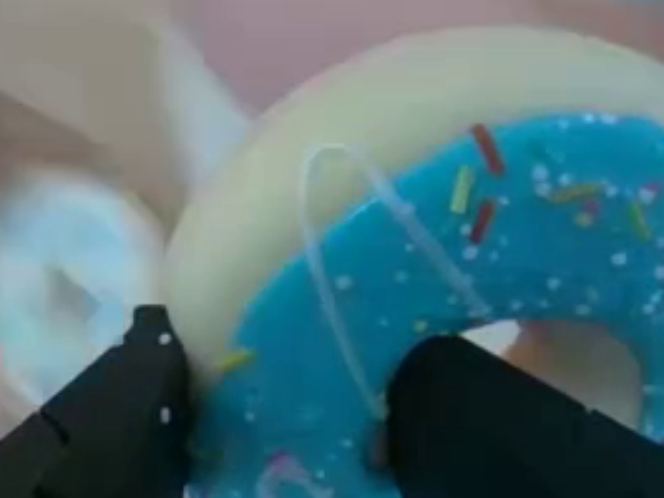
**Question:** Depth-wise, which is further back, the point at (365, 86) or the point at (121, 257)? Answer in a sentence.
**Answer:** The point at (121, 257) is the more distant one.

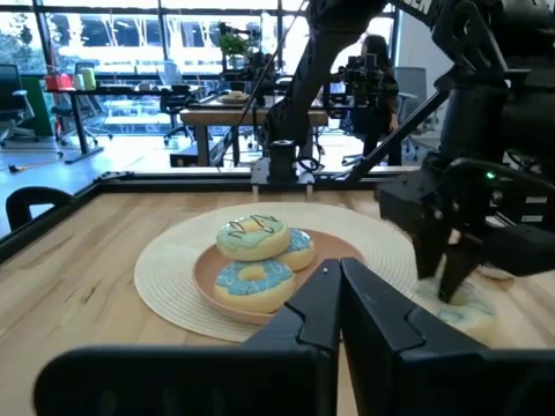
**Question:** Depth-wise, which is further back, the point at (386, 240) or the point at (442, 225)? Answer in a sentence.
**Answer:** The point at (386, 240) is the more distant one.

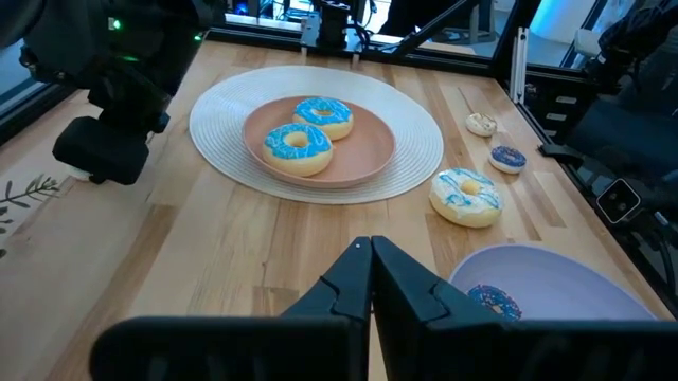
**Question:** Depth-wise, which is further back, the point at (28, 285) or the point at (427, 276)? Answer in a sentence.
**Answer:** The point at (28, 285) is the more distant one.

